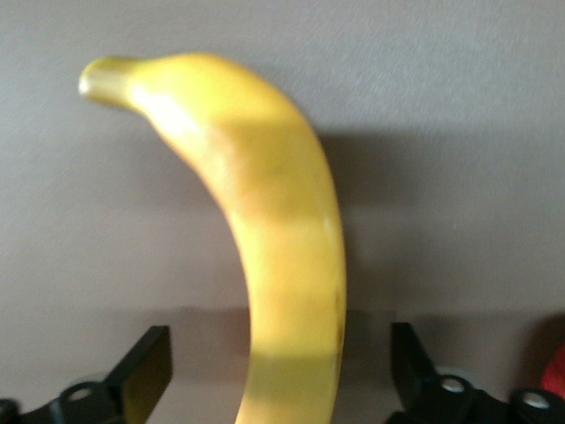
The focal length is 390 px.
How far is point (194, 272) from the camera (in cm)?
15.1
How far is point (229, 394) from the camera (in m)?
0.158
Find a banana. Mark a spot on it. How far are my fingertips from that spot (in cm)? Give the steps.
Where the fingertips would meet: pixel (283, 334), depth ~ 16.4 cm
Banana: pixel (238, 132), depth ~ 11.6 cm
Forward = object depth - fingertip depth = 11.6 - 16.4 = -4.8 cm
Right of the fingertips ~ -1.0 cm
Down from the fingertips ~ -7.9 cm
Straight-line distance = sqrt(forward**2 + right**2 + down**2) = sqrt((-4.8)**2 + (-1.0)**2 + (-7.9)**2) = 9.3 cm
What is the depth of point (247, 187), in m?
0.118
